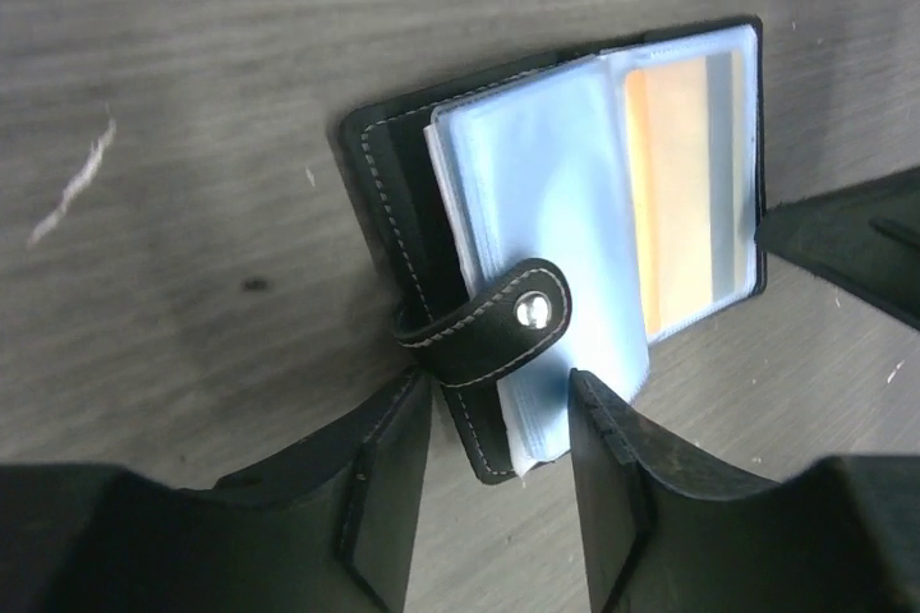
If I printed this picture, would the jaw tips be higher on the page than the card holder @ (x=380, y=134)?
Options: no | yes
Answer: no
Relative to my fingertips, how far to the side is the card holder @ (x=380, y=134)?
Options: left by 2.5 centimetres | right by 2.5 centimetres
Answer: left by 2.5 centimetres
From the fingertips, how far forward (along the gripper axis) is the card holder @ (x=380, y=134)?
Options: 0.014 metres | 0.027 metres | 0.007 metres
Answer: 0.027 metres
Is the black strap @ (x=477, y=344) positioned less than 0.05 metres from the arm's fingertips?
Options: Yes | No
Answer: Yes
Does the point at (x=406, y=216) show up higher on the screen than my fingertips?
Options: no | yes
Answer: yes
